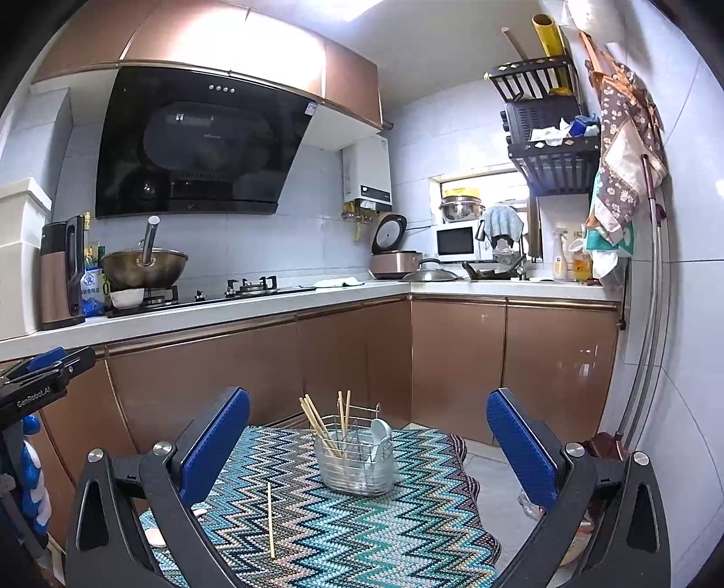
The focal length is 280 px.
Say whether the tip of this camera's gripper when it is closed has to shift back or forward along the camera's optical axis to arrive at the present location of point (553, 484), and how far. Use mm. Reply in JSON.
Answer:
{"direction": "back", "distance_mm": 69}

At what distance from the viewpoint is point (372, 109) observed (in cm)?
124.4

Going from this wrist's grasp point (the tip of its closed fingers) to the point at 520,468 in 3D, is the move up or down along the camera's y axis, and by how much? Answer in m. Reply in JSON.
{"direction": "down", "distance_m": 0.024}

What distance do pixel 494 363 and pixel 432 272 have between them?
0.510 meters

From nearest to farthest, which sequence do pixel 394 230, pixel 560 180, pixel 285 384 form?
pixel 285 384 → pixel 560 180 → pixel 394 230

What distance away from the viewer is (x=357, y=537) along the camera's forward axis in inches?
13.01

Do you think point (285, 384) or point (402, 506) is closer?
point (402, 506)

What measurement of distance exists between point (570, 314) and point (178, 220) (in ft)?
5.338

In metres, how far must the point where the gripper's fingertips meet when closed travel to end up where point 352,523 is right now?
0.399

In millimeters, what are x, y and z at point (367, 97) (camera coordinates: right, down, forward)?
(-6, -1152, 1203)

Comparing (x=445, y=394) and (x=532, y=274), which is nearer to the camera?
(x=445, y=394)

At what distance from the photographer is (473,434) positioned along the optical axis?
3.694ft

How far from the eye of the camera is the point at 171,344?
1.823 ft

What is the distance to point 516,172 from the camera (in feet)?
4.596

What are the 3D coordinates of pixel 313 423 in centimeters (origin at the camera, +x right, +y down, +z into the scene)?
(-9.8, 20.8, 46.7)

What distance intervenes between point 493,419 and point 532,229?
151.6 centimetres

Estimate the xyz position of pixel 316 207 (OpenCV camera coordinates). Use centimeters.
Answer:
(-30.6, -58.9, 154.3)

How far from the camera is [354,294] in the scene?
1.004 metres

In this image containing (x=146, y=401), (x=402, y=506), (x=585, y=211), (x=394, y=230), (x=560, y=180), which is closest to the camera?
(x=402, y=506)

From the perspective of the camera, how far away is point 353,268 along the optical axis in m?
1.786

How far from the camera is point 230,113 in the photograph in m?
0.763

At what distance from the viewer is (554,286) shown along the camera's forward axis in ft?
2.735

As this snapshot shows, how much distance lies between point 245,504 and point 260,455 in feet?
0.536

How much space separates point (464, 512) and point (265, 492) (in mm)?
370

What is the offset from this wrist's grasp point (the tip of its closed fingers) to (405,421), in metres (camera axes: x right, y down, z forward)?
(0.186, 0.537, 1.202)

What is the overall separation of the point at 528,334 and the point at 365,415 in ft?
2.378

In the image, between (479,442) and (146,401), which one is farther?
(479,442)
